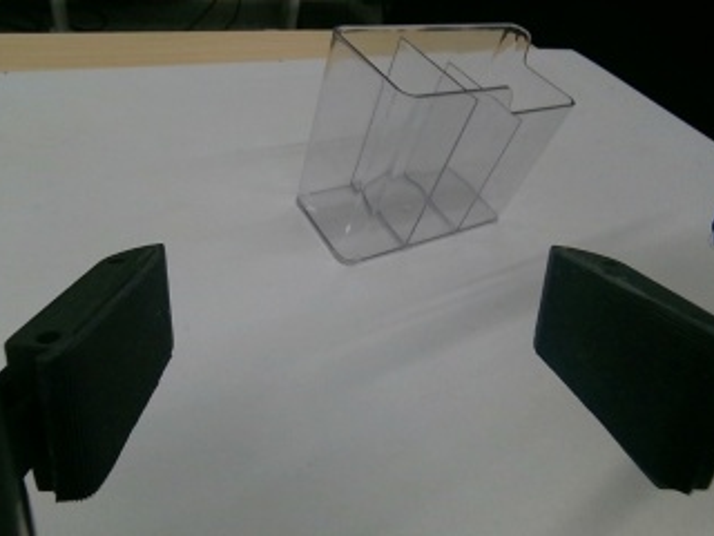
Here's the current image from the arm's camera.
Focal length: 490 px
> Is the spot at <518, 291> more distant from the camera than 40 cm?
no
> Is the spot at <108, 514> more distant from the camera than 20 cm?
no
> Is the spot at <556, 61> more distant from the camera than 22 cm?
yes
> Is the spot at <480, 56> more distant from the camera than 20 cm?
yes
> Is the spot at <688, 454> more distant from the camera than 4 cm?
yes
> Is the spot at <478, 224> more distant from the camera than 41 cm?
no
